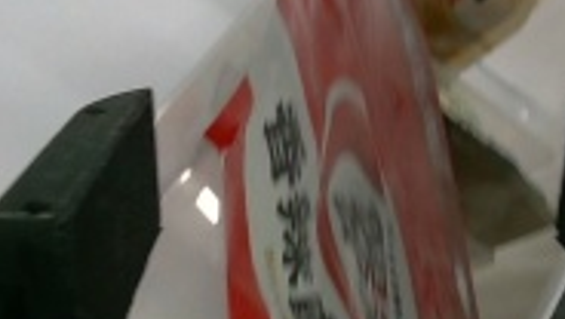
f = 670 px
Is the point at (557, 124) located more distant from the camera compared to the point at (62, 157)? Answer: yes
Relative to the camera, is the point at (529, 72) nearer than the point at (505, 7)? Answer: no
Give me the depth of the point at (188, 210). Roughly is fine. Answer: 30cm
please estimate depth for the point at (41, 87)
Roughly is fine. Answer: 30cm
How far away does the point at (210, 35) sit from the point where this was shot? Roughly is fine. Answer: 32cm
